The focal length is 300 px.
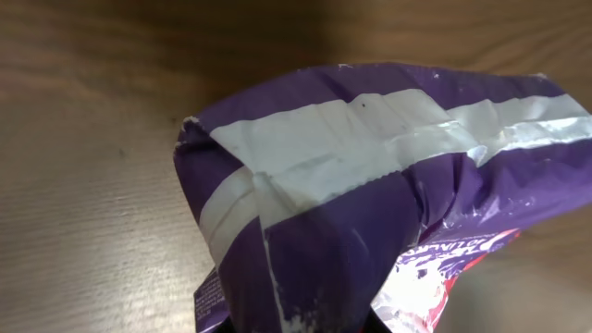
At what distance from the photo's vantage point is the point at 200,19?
7.78 inches

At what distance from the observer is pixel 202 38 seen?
0.200m

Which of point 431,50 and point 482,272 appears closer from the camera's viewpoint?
point 431,50

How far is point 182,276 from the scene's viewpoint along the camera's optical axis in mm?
218

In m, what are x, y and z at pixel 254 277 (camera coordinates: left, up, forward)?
(0.010, -0.025, 0.068)

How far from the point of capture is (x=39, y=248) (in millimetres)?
178

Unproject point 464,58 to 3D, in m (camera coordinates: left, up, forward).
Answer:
(-0.172, 0.112, 0.307)

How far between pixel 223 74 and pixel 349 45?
0.354ft

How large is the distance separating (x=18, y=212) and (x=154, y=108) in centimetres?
9.6

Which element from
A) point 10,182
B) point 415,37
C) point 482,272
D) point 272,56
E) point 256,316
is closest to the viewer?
point 256,316

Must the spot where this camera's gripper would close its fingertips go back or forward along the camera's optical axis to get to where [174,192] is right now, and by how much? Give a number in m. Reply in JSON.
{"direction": "forward", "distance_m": 0.111}

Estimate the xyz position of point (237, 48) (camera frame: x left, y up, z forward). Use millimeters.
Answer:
(43, 83, 210)

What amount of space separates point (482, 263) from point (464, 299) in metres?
0.050

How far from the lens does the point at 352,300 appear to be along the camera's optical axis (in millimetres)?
64

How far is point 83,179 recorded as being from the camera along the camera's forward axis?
0.183m

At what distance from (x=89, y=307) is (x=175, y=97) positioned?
14.9cm

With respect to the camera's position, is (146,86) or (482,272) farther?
(482,272)

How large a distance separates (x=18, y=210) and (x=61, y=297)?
0.060 metres

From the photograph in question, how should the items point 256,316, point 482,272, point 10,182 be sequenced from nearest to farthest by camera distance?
point 256,316 < point 10,182 < point 482,272

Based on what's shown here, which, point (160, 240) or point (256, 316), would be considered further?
point (160, 240)

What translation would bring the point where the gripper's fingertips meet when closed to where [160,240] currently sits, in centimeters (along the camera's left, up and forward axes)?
(9.4, -1.7, 11.2)

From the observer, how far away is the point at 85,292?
0.631 ft

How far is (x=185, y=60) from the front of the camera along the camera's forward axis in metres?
0.197

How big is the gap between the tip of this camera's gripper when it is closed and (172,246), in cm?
14.7

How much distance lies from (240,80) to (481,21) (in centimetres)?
26.6

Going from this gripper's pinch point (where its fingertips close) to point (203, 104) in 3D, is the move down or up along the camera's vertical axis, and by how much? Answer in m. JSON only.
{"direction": "up", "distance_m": 0.077}

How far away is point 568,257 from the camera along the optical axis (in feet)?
1.533
